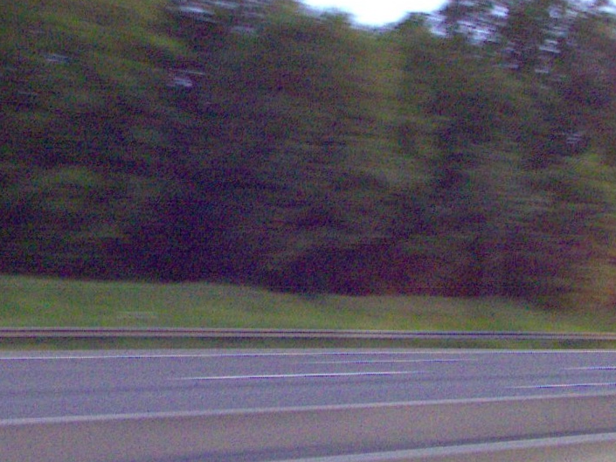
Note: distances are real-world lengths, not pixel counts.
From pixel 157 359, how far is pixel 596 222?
32806 mm

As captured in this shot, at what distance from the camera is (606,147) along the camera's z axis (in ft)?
184

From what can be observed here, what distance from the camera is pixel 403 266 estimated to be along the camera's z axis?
49.3 m

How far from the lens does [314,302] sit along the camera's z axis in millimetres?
41592

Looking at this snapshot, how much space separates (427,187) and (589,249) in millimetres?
9923

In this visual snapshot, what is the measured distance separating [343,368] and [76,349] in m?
10.6

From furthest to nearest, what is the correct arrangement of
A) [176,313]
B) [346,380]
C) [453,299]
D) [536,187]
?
[536,187] > [453,299] > [176,313] > [346,380]

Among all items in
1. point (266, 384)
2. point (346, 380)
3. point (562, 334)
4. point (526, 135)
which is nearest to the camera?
point (266, 384)

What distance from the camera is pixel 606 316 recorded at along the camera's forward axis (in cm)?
5090

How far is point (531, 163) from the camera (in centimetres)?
5573

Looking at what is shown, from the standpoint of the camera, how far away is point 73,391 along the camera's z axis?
14.5 metres

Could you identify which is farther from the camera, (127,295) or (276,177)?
(276,177)

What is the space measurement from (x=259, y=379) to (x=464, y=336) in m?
20.6

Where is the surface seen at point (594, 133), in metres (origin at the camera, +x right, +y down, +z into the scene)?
(19.05, -6.13, 60.09)

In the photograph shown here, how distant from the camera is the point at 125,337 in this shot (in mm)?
29895

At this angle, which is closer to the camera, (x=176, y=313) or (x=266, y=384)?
(x=266, y=384)

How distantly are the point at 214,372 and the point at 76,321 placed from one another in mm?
12433

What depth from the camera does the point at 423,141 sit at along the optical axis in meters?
47.9

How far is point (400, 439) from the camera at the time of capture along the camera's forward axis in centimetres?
571

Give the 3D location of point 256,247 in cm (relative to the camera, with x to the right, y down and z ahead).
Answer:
(-264, 84, 4338)

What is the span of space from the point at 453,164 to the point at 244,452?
162 ft

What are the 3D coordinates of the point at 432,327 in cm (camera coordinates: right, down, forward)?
(590, 446, 4147)

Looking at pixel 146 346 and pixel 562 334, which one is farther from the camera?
pixel 562 334
